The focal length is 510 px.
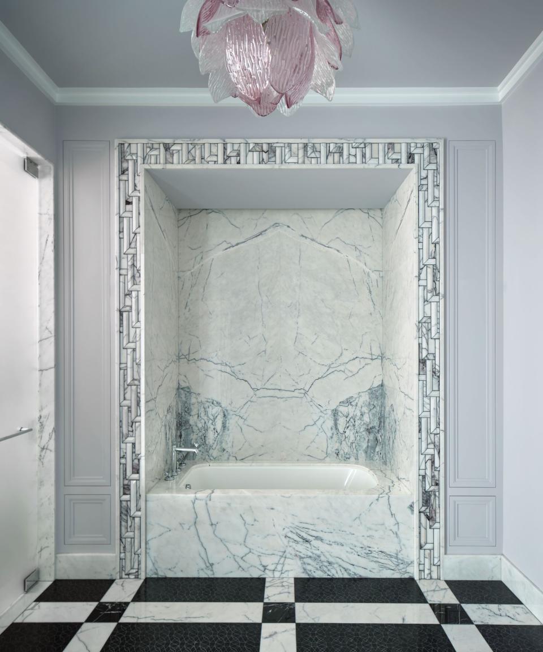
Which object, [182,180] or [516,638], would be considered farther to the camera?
[182,180]

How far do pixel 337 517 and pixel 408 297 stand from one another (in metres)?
1.32

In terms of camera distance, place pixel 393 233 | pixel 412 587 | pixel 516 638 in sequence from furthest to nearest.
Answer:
pixel 393 233 > pixel 412 587 > pixel 516 638

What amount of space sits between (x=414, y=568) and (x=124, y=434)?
1787 millimetres

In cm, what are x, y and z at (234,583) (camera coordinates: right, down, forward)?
(-20, 141, 280)

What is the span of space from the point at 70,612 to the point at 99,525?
0.47 m

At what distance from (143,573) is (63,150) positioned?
244cm

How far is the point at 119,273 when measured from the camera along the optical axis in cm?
291

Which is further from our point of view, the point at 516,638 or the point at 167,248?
the point at 167,248

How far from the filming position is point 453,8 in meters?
2.19

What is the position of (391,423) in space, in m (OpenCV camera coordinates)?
(0.81, 0.66, 3.46)

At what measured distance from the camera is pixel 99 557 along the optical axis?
288 cm

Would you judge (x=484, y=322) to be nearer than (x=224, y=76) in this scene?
No

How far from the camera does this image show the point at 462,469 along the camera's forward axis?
2.88 m

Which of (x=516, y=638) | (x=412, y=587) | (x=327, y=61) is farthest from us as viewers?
(x=412, y=587)

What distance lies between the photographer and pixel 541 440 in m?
2.47

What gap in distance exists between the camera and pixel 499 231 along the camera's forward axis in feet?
9.49

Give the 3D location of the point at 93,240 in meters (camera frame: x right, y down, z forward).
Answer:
(-1.02, -0.49, 2.93)

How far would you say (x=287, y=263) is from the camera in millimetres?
3744

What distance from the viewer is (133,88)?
2.89m

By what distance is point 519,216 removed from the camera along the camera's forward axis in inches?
107

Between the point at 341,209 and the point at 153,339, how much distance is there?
66.1 inches

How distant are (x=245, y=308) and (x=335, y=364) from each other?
0.77 metres
